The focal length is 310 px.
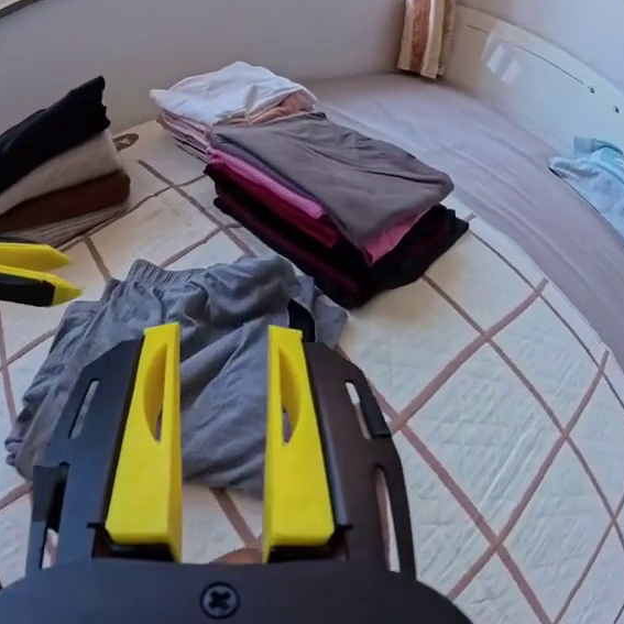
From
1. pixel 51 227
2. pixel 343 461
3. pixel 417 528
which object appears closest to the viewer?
pixel 343 461

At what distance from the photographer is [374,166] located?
0.386 metres

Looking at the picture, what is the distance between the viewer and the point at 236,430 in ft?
0.694

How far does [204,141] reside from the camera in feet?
1.429

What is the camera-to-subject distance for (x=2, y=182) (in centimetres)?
24.6

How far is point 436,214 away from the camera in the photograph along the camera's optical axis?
412 mm

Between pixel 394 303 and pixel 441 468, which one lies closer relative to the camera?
pixel 441 468

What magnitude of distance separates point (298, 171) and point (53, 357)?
1.057ft

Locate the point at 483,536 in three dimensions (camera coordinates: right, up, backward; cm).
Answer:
(17.1, -18.4, -21.3)

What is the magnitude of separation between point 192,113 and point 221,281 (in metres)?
0.352

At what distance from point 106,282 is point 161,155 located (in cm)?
33.8

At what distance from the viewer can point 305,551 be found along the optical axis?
5.4 centimetres

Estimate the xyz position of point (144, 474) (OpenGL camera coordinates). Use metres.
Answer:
(-0.037, -0.036, -0.055)

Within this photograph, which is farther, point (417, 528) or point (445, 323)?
point (445, 323)

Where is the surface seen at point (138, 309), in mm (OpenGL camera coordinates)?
(-176, 8, -281)

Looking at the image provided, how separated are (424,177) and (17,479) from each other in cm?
56.7

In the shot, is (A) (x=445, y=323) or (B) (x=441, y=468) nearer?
(B) (x=441, y=468)

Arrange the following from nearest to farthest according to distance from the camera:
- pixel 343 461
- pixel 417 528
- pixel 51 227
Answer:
1. pixel 343 461
2. pixel 417 528
3. pixel 51 227

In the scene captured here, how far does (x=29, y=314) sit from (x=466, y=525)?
1.746 feet

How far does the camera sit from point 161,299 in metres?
0.289

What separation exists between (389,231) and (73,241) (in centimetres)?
42.7

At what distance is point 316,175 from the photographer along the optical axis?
0.314m

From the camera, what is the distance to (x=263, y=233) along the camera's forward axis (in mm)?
370
